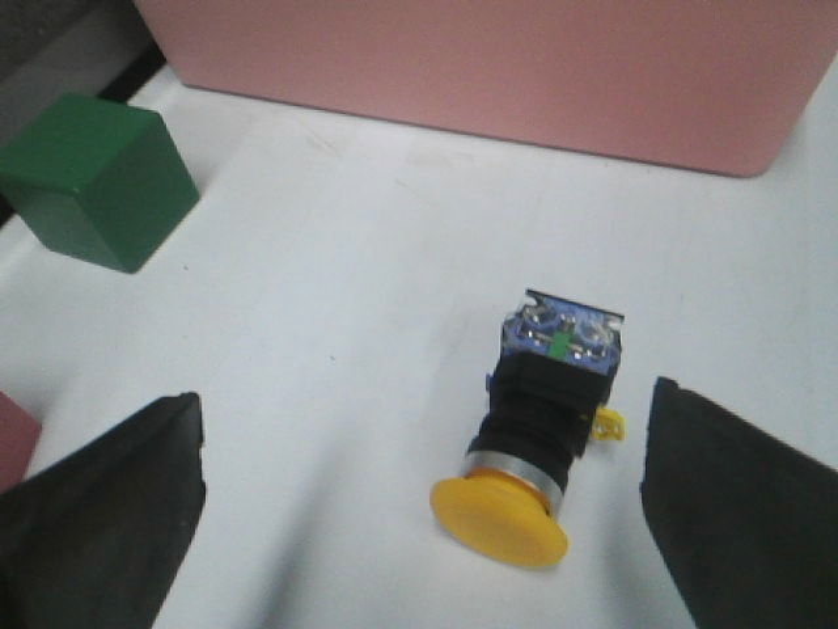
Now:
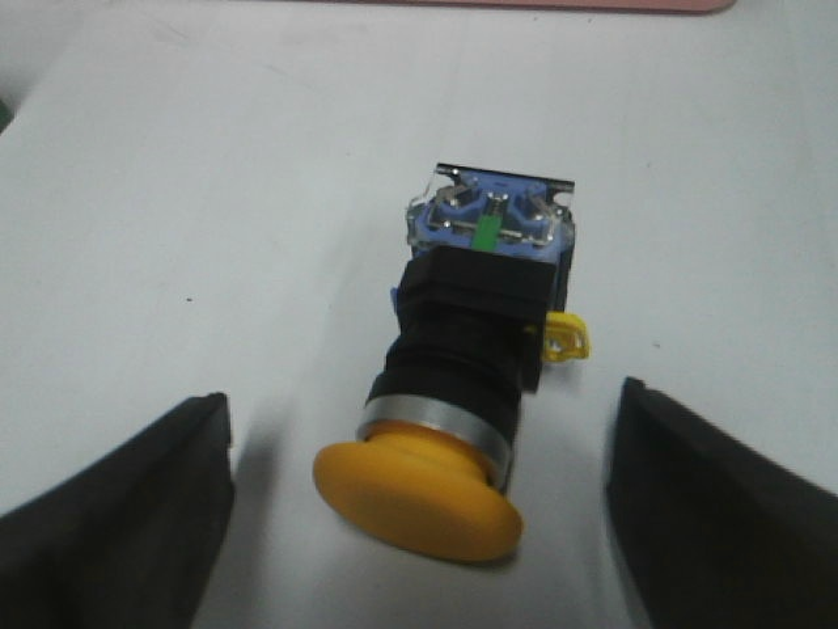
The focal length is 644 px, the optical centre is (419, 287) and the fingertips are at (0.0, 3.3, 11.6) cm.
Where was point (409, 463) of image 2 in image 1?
[496, 497]
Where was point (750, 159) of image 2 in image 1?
[761, 301]
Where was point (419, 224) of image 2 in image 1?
[511, 333]
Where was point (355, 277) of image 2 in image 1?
[454, 356]
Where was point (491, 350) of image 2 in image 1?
[556, 428]
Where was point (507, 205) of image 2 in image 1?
[574, 326]
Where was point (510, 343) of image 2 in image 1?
[568, 425]
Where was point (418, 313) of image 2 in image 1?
[506, 396]
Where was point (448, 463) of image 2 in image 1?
[521, 499]
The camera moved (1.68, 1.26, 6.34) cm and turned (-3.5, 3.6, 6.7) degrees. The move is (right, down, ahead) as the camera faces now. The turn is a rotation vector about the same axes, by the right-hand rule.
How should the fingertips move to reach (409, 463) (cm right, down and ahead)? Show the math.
Match in image 1: (496, 497)
Lens distortion: small
Corrected for the turn = (496, 497) rotated by (3.5, -3.6, -6.7) degrees = (475, 445)
Shift in x = 475 − 409 = 66 px
Pixels from centre = 475 − 419 = 56 px
Depth = (focal length × move right − pixels from centre × move ahead) / shift = (644 × 1.68 − 56 × 6.34) / 66 = (1081.92 − 355.04) / 66 = 726.88 / 66 = 11.0 cm
Right of the camera = (x − centre x) × depth / focal length = (409 − 419) × 11.0 / 644 = -0.2 cm
Down from the camera = (y − centre y) × depth / focal length = (463 − 287) × 11.0 / 644 = 3.0 cm
From the fingertips = (right, down, depth) − fingertips = (-0.2, 3.0, 11.0) − (0.0, 3.3, 11.6) = (-0.2, -0.3, -0.6) cm
Would closing now pinch that exact spot? yes
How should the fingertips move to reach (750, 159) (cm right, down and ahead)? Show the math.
Match in image 1: (761, 301)
Lens distortion: small
Corrected for the turn = (761, 301) rotated by (3.5, -3.6, -6.7) degrees = (709, 225)
Shift in y = 225 − 159 = 66 px
Pixels from centre = 225 − 287 = -62 px
Depth = (focal length × move down − pixels from centre × move ahead) / shift = (644 × 1.26 − (-62) × 6.34) / 66 = (811.44 − (-393.08)) / 66 = 1204.52 / 66 = 18.3 cm
Right of the camera = (x − centre x) × depth / focal length = (750 − 419) × 18.3 / 644 = 9.4 cm
Down from the camera = (y − centre y) × depth / focal length = (159 − 287) × 18.3 / 644 = -3.6 cm
From the fingertips = (right, down, depth) − fingertips = (9.4, -3.6, 18.3) − (0.0, 3.3, 11.6) = (9.4, -6.9, 6.7) cm
Would closing now pinch that exact spot? no
